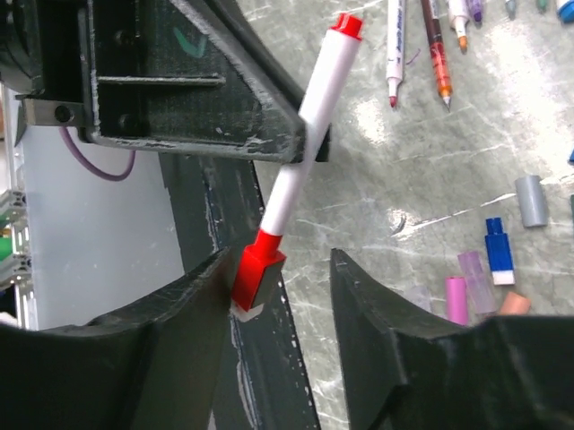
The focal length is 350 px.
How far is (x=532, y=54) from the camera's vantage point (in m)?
0.22

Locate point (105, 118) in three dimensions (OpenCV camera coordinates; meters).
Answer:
(-0.069, -0.035, 0.129)

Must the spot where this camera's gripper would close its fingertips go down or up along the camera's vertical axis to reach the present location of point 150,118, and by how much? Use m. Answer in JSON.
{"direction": "up", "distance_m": 0.055}

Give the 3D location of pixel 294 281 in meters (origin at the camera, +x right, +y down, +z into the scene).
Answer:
(0.001, 0.060, 0.309)

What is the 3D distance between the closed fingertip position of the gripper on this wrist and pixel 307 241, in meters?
0.16

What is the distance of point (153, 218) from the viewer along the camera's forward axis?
16.41 inches

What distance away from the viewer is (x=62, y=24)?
12.8 cm

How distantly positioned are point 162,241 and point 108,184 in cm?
14.6

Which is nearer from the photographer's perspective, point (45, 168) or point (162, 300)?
point (162, 300)

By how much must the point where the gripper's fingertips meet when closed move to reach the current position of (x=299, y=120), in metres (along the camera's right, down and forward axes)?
(0.007, -0.046, -0.045)

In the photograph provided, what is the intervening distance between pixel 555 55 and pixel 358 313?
23.1 cm

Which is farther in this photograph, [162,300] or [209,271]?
[209,271]

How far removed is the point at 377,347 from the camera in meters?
0.07

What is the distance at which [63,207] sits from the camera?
551mm

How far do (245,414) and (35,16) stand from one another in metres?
0.33

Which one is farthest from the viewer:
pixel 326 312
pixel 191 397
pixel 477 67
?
pixel 326 312

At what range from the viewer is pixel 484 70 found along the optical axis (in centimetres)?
23.6

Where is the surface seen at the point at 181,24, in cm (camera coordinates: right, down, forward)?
(-3.8, -6.4, 11.9)

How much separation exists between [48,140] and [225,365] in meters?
0.51

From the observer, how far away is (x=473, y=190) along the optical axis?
23.6 centimetres

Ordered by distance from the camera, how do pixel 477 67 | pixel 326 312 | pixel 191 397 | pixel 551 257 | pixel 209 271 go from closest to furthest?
1. pixel 191 397
2. pixel 209 271
3. pixel 551 257
4. pixel 477 67
5. pixel 326 312

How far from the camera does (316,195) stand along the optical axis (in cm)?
30.2

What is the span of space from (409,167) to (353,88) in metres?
0.08

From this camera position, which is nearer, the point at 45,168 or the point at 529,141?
the point at 529,141

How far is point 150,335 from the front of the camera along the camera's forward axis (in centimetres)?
6.6

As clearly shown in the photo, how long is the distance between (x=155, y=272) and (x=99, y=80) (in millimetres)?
321

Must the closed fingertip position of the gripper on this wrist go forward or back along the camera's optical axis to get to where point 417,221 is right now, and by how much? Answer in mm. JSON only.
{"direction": "forward", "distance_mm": 105}
